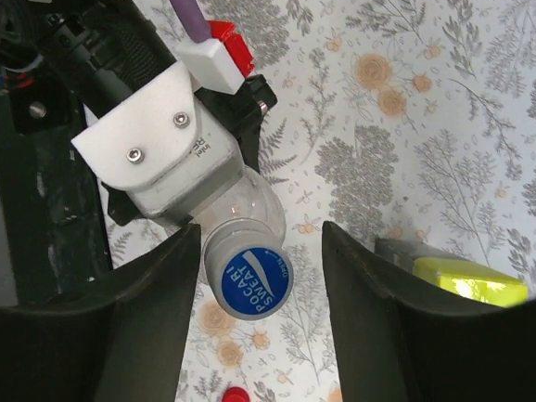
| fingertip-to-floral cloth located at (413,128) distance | 309 millimetres |
